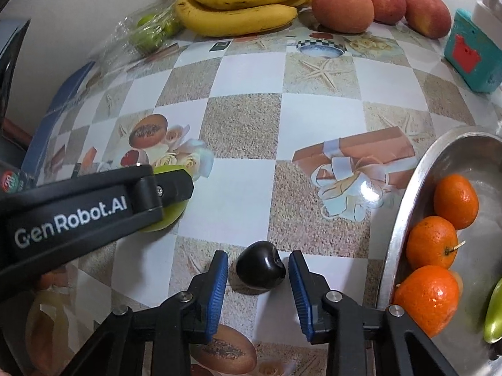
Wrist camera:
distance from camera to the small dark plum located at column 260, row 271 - 11 centimeters
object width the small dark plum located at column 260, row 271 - 3 centimeters
